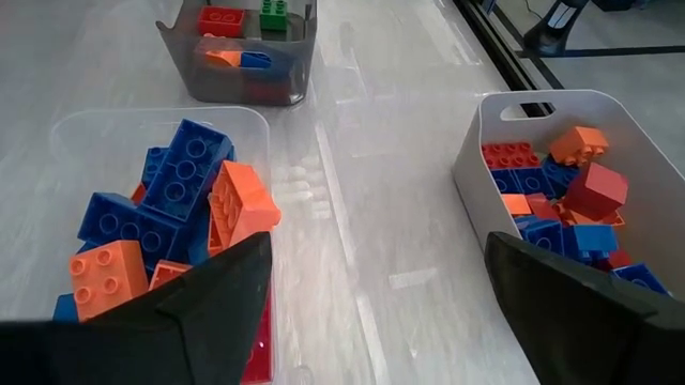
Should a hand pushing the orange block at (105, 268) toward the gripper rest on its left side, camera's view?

yes

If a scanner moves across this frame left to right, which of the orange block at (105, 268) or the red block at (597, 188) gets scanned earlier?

the orange block

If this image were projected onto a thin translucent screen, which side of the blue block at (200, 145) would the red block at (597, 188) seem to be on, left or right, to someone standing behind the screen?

left

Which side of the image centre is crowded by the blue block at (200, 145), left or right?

left

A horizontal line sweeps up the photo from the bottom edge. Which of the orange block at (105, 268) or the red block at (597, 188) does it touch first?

the orange block

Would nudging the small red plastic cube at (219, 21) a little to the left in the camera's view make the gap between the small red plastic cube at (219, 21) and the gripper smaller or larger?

larger

